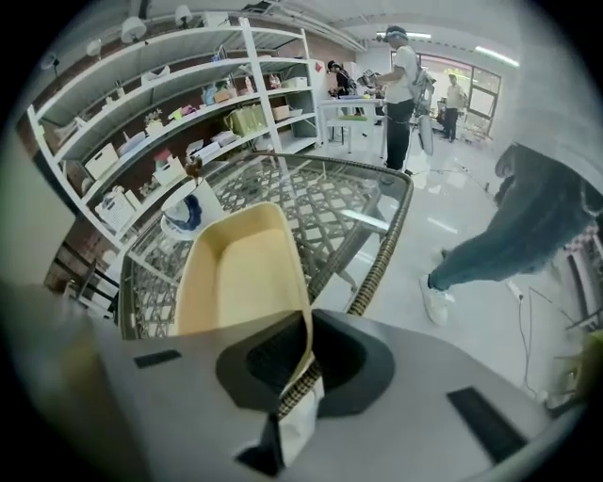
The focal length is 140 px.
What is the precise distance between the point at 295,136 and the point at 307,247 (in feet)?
9.52

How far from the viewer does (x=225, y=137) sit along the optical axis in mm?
1093

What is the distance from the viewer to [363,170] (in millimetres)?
277

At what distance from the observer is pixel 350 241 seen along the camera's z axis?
18.6 cm

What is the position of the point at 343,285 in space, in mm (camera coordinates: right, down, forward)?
(41, 53, 150)

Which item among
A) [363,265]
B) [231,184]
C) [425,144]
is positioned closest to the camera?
[363,265]

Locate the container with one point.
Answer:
[239,274]

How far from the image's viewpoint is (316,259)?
18.1 centimetres

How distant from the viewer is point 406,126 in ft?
3.12

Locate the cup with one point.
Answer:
(187, 213)

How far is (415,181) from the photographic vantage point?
1.27 meters

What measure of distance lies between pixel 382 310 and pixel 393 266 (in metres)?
0.28

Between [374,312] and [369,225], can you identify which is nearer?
[369,225]

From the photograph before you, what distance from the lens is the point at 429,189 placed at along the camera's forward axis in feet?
3.80

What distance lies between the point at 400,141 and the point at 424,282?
51.08 inches

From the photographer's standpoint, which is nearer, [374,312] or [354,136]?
[374,312]

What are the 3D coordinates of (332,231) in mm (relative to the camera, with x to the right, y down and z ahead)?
(37, -11, 205)

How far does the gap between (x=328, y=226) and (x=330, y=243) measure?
3.2 centimetres

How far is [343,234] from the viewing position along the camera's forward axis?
19.5cm
